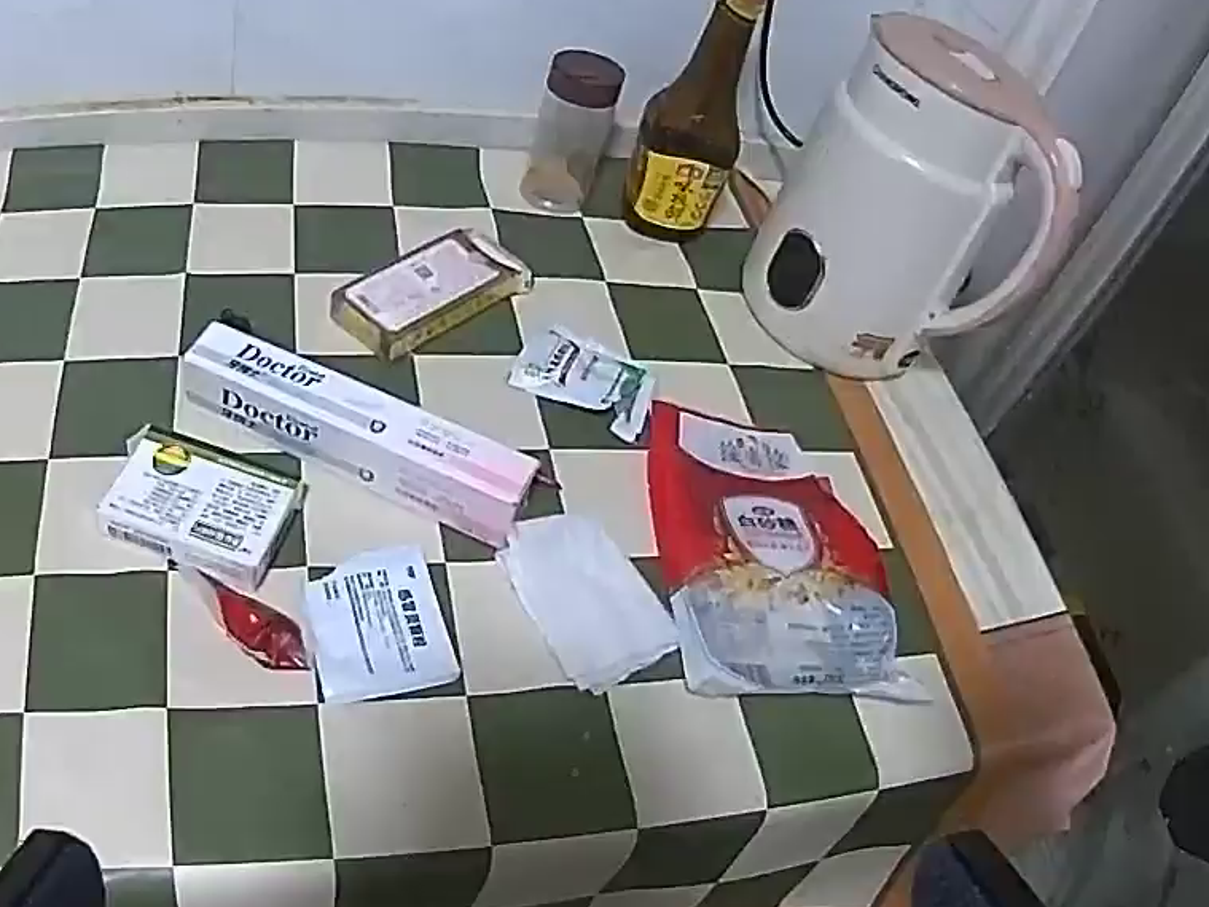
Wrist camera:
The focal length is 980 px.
Is the long toothpaste box @ (363, 427) on the right-hand or left-hand side of the spice jar in this picture?
Answer:
left
On screen, must the white-pink kettle move down or up to reach the small green-white box @ (199, 507)?
Answer:
down
Right or left? Which way must the white sachet @ (383, 622) be moved for it to appear horizontally centred in the photo?
Answer:
right
As the camera sees it, how much left or right, up or down, and forward or back does the small green-white box @ (199, 507) need to travel to get to the spice jar @ (574, 128)? A rough figure will do.
Answer:
0.20 m to the right, 0.28 m up and 0.17 m forward
Is the white sachet @ (383, 622) down or up from the white-pink kettle as it appears in the image?
Answer:
down
The sauce bottle remains still. In the picture, must the small green-white packet travel down or up to get to it?
Answer:
up
For the small green-white box @ (199, 507) to end up at the sauce bottle, does it shift right or left?
Answer:
right
Which side of the image would the small green-white box @ (199, 507) move toward on its way to the small green-white packet, the left or the right?
Answer:
right
